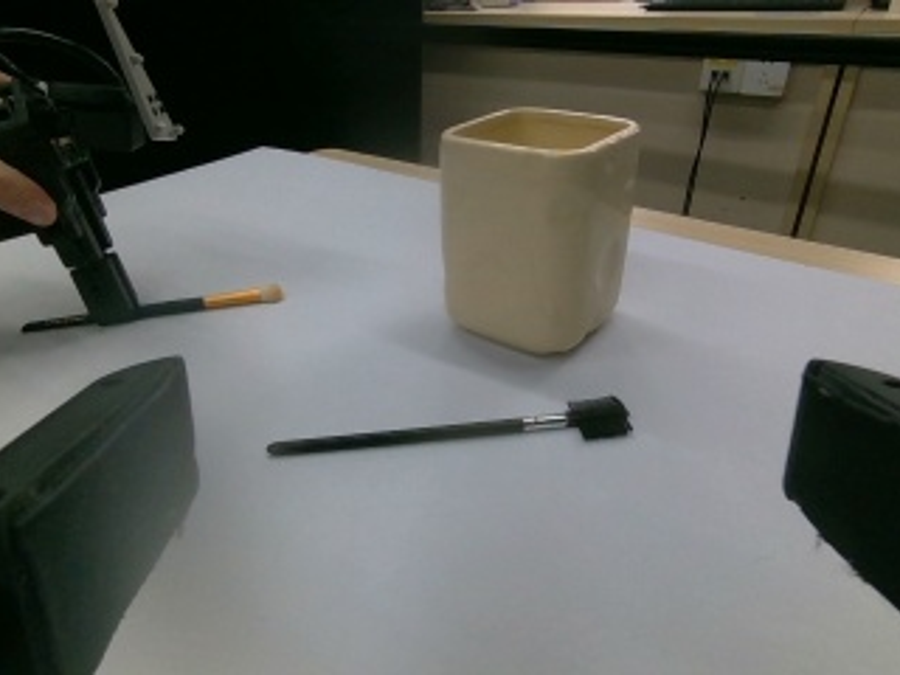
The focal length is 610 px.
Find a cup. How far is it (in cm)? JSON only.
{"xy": [538, 161], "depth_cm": 26.9}
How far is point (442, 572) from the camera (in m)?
0.214
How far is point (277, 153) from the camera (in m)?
0.710
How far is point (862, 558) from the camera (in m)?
0.081
